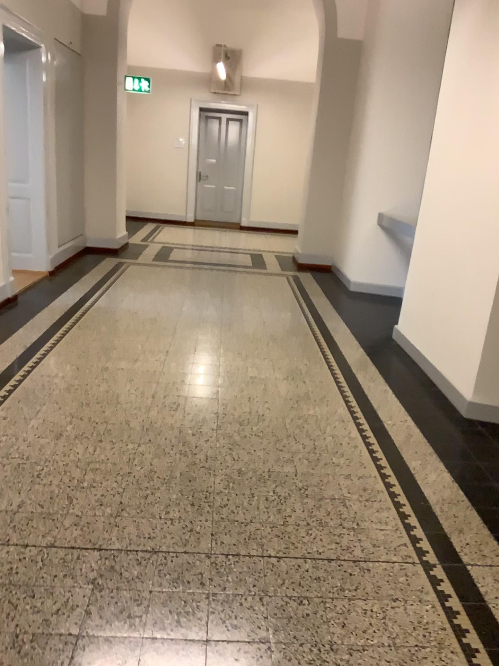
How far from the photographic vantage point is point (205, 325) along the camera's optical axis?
4.88 m

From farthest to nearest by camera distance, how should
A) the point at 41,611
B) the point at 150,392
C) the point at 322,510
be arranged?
the point at 150,392, the point at 322,510, the point at 41,611

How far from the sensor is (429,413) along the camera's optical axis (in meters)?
3.47

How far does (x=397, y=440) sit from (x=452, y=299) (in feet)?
4.07

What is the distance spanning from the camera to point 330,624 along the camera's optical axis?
6.06 ft

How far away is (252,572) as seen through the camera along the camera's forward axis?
2.05m

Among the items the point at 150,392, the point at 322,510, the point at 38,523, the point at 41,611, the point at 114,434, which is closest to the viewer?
the point at 41,611

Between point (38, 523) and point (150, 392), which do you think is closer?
point (38, 523)

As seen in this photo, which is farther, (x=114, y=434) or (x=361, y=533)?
(x=114, y=434)

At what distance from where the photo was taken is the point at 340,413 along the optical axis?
11.2 feet

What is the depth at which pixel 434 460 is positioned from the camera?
2.93 m

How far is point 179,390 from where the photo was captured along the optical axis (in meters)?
3.54

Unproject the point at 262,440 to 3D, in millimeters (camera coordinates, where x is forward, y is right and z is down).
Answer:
(3027, 65, 591)

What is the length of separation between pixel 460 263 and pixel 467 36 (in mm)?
1537

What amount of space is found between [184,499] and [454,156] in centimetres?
297

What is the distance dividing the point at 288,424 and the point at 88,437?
3.67 ft

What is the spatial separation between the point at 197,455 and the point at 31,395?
117cm

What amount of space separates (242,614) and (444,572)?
82 cm

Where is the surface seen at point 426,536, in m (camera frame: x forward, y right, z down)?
(2.33, 0.74, 0.86)

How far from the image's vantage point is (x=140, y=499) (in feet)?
7.92

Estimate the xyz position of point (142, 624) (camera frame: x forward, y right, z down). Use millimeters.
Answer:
(1776, -344, 937)

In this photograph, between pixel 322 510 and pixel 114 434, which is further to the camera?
pixel 114 434

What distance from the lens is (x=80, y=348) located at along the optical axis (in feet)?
13.4
